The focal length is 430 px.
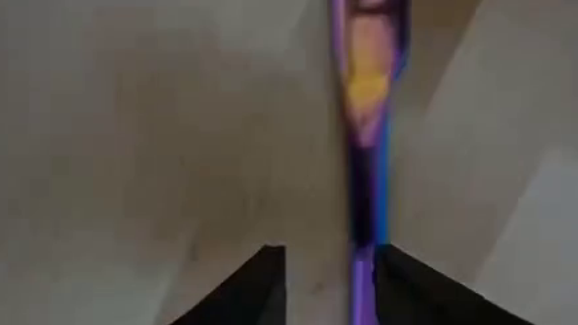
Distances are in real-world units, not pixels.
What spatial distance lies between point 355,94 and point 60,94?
75 mm

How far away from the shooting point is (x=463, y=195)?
13.6 centimetres

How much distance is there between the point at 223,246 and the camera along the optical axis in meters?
0.123

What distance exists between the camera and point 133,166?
113mm

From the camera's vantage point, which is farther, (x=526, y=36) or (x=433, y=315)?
(x=526, y=36)

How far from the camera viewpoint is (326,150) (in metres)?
0.121

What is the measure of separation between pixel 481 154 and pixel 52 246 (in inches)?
5.02

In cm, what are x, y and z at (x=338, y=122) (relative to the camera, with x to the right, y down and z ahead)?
(1.4, -1.1, 12.0)

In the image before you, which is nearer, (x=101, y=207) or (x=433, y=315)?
(x=433, y=315)

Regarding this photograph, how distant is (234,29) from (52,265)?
0.079 metres

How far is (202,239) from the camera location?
121mm

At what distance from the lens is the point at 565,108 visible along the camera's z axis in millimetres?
139

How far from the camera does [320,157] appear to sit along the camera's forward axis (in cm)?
12.1

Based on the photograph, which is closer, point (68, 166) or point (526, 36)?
point (68, 166)

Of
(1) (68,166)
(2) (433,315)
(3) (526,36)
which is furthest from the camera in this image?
(3) (526,36)

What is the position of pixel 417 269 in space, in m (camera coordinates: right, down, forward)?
(0.027, 0.022, 0.088)

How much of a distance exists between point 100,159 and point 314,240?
0.063 metres

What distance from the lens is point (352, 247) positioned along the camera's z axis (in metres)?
0.127

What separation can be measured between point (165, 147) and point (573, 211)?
136 millimetres

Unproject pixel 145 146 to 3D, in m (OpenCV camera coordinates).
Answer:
(-0.038, -0.004, 0.113)

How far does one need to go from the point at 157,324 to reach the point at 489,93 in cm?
12.1

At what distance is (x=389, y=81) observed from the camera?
0.119m

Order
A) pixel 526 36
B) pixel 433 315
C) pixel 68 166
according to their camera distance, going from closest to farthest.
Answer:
pixel 433 315
pixel 68 166
pixel 526 36
